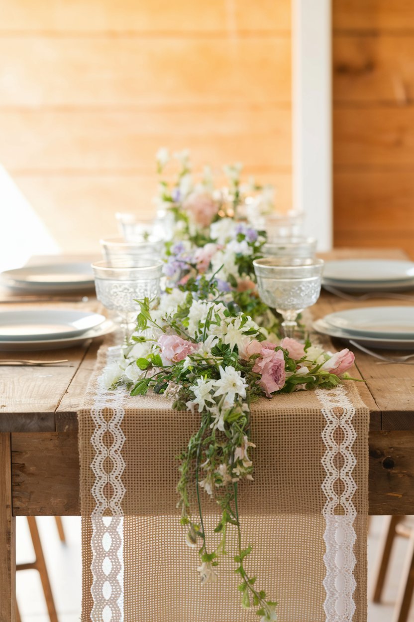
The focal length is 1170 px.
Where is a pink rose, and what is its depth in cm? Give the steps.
Pixel: (270, 370)
Edge pixels: (269, 350), (270, 396)
Size in pixels = √((270 - 269)² + (396 - 350)²) = 46 px
Real size ≈ 5.3 cm
Distance = focal length × real size / size in pixels = 1170 × 5.3 / 46 = 134.8 cm
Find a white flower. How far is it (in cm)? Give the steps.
Pixel: (230, 385)
Edge pixels: (229, 366), (231, 405)
Size in pixels = √((231 - 229)² + (405 - 366)²) = 39 px
Real size ≈ 4.3 cm
Distance = focal length × real size / size in pixels = 1170 × 4.3 / 39 = 129.0 cm
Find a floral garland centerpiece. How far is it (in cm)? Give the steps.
Pixel: (215, 233)
Edge pixels: (180, 152), (270, 332)
Size in pixels = √((270 - 180)² + (332 - 152)²) = 201 px
Real size ≈ 34.7 cm
Distance = focal length × real size / size in pixels = 1170 × 34.7 / 201 = 202.0 cm
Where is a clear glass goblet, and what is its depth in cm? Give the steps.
Pixel: (127, 288)
Edge pixels: (124, 344), (143, 257)
Size in pixels = √((143 - 124)² + (344 - 257)²) = 89 px
Real size ≈ 11.6 cm
Distance = focal length × real size / size in pixels = 1170 × 11.6 / 89 = 152.5 cm
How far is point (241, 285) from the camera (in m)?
1.689
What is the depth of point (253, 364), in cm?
133.5
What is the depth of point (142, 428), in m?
1.322
